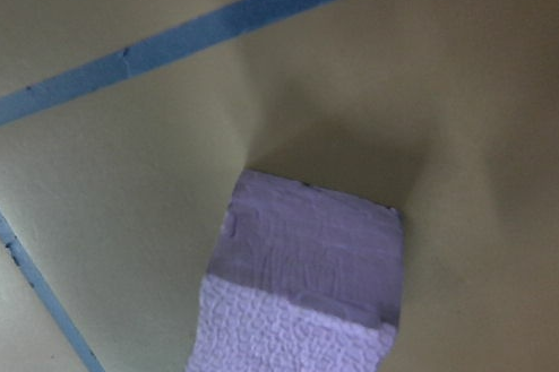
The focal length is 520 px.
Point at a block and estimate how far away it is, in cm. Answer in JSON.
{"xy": [301, 317], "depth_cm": 13.8}
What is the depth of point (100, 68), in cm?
18.1
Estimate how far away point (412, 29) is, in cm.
15.1
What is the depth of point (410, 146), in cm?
17.0
